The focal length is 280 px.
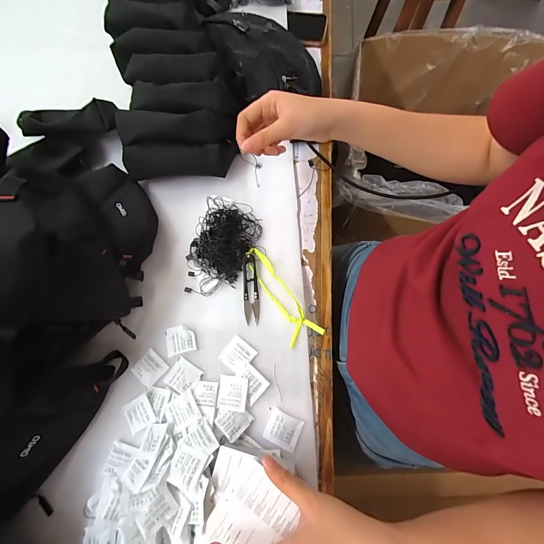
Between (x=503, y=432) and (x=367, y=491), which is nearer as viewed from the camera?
(x=503, y=432)

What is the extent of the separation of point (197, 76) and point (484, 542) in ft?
2.125

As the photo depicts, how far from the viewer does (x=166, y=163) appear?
444mm

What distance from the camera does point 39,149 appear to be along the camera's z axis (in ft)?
1.573

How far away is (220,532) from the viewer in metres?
0.301

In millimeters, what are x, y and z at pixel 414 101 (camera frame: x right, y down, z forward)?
(487, -581, 945)

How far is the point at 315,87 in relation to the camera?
1.579 ft

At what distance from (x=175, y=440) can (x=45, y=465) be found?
175 millimetres

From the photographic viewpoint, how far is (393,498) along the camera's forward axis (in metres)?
0.677

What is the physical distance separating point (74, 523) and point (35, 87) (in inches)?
33.54

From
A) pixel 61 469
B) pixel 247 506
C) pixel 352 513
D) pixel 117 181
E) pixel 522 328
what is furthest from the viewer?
pixel 117 181

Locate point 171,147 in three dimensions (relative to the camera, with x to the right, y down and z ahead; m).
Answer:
(-0.157, -0.195, 0.435)

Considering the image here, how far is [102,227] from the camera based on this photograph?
42.3cm

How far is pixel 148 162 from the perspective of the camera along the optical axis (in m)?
0.444

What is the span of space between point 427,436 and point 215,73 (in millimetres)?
583

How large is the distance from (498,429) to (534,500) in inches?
6.14

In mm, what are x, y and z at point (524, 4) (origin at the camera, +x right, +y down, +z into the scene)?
(1537, -1628, 1686)

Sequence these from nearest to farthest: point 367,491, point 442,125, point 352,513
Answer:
point 352,513 < point 442,125 < point 367,491

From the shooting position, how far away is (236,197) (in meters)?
0.465

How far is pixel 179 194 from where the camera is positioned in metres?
0.469

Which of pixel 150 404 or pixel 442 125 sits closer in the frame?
pixel 442 125

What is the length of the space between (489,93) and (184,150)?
104.7cm

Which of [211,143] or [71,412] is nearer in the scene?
[71,412]
